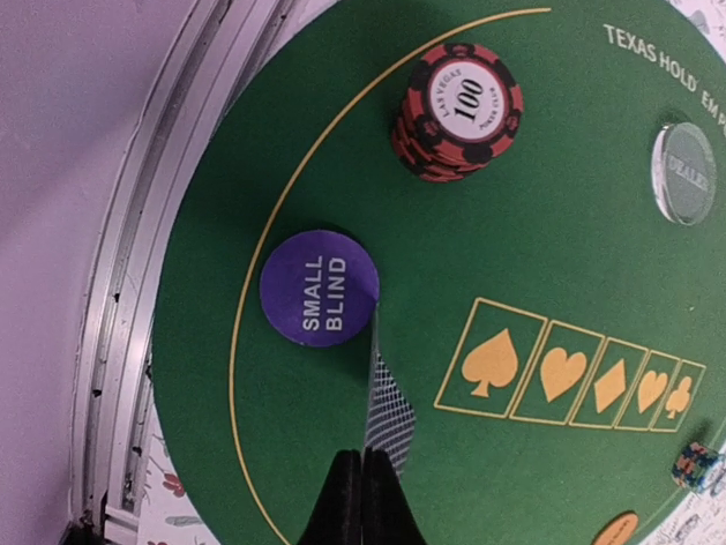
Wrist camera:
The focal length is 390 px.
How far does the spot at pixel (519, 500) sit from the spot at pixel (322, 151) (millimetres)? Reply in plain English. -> I'd say 224 mm.
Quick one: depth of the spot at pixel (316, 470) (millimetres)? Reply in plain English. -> It's about 172 mm away.
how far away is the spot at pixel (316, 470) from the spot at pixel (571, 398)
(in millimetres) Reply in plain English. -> Looks like 141 mm.
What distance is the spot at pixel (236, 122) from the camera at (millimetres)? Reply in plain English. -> Roughly 137 mm from the viewpoint.
